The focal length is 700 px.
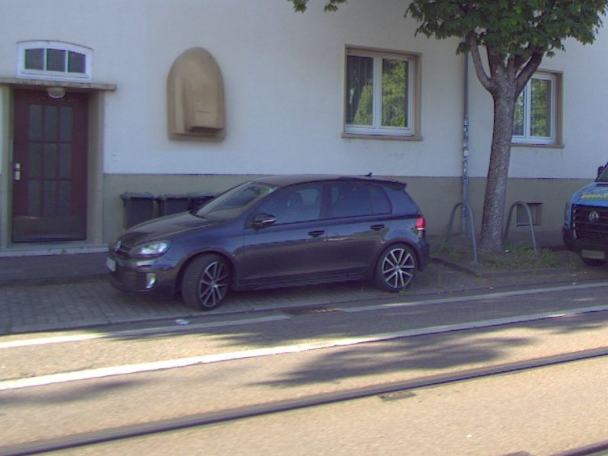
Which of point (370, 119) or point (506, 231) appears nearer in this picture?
point (370, 119)

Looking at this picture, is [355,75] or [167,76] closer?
[167,76]

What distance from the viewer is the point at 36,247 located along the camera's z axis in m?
10.9

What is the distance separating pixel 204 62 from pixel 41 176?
3.26m

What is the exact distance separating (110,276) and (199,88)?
5096 mm

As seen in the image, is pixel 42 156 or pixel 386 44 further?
pixel 386 44

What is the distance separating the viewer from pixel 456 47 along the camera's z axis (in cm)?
1154

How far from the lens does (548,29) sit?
10.3 meters

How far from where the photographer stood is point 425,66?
13.7m

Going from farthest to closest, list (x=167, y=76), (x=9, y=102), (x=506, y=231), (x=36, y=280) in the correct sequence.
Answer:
(x=506, y=231) > (x=167, y=76) > (x=9, y=102) > (x=36, y=280)

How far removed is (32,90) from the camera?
11276 millimetres

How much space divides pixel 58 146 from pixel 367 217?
18.0 feet

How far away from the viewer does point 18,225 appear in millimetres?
11399

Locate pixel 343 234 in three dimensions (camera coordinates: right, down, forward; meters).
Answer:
(0.52, 0.07, 8.74)

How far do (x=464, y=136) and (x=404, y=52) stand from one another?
216 centimetres

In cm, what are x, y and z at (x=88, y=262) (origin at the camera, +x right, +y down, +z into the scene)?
(-305, 46, 1038)

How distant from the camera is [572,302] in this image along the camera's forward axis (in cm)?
808

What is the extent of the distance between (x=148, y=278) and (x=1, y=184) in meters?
4.08

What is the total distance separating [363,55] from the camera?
43.7ft

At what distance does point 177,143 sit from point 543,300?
6.48 m

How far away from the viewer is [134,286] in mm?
8038

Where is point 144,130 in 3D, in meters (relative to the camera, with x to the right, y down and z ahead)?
(-2.56, -1.53, 11.52)

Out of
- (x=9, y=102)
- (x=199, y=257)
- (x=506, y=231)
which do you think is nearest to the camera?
(x=199, y=257)
